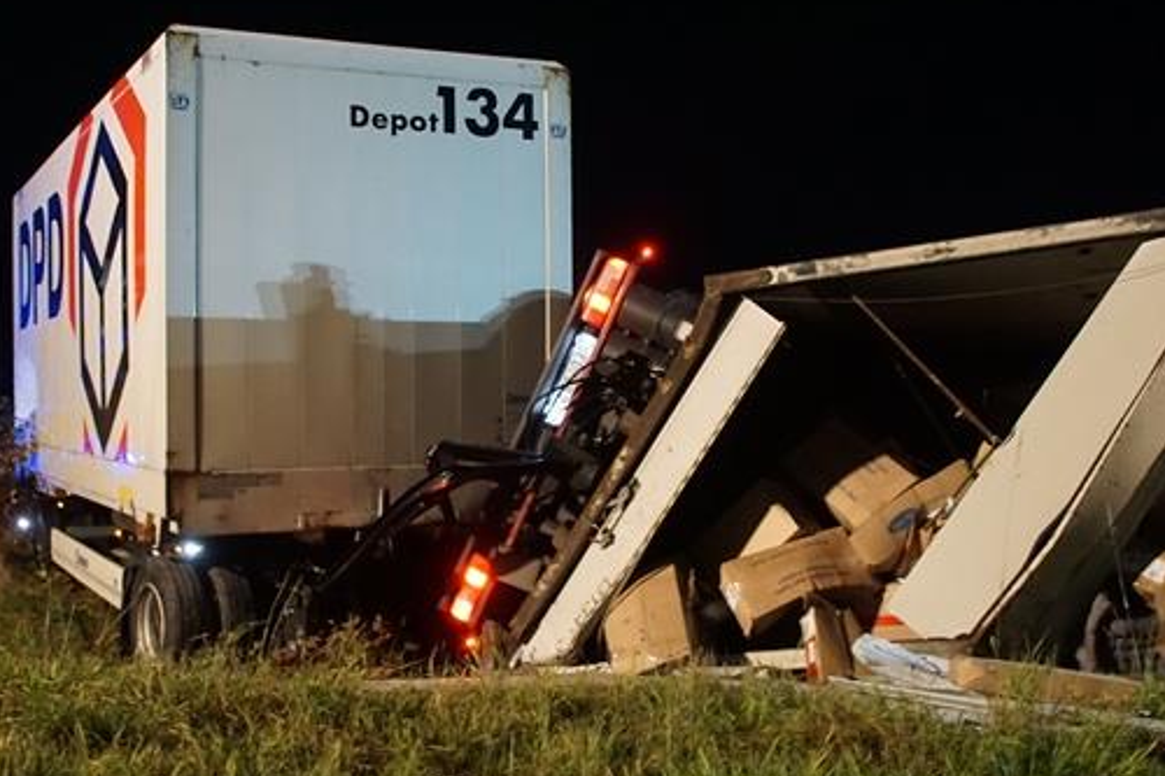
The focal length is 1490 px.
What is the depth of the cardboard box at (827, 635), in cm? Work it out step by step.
Edges: (824, 599), (824, 681)
Physical size ≈ 31.7 cm
Apparent size = 681 - 599 = 82 px
Distance = focal length × physical size / apparent size = 1490 × 31.7 / 82 = 576.0 cm
